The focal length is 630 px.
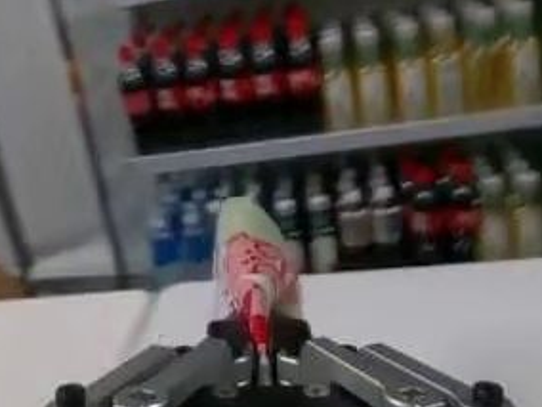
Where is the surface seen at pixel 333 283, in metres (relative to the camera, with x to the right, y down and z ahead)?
(0.061, 0.080, 0.645)

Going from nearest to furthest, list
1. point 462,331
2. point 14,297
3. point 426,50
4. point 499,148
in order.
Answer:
point 462,331 → point 426,50 → point 499,148 → point 14,297

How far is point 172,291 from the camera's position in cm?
67.3

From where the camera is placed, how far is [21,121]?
2.001 metres

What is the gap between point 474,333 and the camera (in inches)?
21.46

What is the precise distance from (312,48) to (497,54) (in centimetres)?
36.6

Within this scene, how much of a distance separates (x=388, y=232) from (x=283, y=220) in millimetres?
230

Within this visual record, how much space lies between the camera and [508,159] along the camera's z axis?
1448 mm

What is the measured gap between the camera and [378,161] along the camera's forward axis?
153.4 cm

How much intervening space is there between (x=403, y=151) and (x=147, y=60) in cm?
63.0

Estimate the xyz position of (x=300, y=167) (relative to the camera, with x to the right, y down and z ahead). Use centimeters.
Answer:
(7.1, -9.3, 160.1)

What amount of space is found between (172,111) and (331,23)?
1.367 feet

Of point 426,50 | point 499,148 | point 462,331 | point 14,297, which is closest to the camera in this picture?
point 462,331

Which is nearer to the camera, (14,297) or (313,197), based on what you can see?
(313,197)

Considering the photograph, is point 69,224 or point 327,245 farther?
point 69,224

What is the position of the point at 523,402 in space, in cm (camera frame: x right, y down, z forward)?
(17.9, 14.1, 46.9)

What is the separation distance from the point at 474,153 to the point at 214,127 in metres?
0.616

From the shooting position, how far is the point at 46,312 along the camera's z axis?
0.671 m

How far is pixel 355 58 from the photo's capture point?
1.312 metres

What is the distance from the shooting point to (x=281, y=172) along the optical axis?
62.32 inches

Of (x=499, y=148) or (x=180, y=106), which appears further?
(x=499, y=148)

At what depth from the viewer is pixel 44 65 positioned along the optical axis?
6.299ft

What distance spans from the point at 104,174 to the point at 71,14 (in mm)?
334
